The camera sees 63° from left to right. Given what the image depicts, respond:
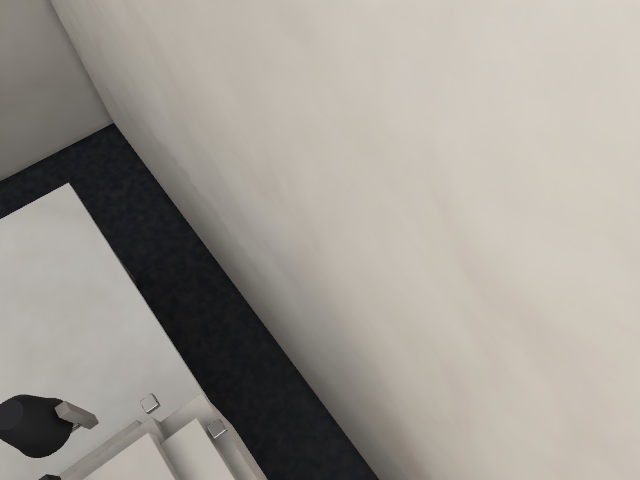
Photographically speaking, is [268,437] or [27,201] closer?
[268,437]

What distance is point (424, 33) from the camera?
41.8 centimetres

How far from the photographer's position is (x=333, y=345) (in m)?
1.384

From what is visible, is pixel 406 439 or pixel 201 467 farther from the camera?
pixel 406 439

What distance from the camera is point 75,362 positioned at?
1576 mm

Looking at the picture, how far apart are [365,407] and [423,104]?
3.901 feet

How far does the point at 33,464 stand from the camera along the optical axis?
1.439 meters

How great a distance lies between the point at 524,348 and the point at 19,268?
1688 millimetres

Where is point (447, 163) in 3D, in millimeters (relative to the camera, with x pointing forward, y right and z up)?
(491, 121, 72)

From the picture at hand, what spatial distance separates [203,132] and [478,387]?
34.22 inches

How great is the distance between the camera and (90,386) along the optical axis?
1.541 m

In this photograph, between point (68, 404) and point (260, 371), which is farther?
point (260, 371)

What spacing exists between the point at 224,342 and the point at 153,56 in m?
1.447

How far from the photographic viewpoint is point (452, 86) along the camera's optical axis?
425 mm

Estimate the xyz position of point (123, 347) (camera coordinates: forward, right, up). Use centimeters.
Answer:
(159.7, -60.4, -33.1)

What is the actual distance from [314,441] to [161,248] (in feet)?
3.925

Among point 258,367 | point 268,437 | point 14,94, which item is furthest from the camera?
point 14,94

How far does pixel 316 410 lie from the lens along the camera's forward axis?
87.76 inches

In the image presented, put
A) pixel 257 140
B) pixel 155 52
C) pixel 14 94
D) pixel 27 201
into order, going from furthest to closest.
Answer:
pixel 27 201
pixel 14 94
pixel 155 52
pixel 257 140

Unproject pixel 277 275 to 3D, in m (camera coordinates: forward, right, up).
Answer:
(1.488, -0.122, -0.102)

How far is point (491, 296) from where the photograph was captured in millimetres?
561

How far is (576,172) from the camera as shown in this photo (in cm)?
36.8

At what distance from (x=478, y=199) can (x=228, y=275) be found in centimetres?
211.4
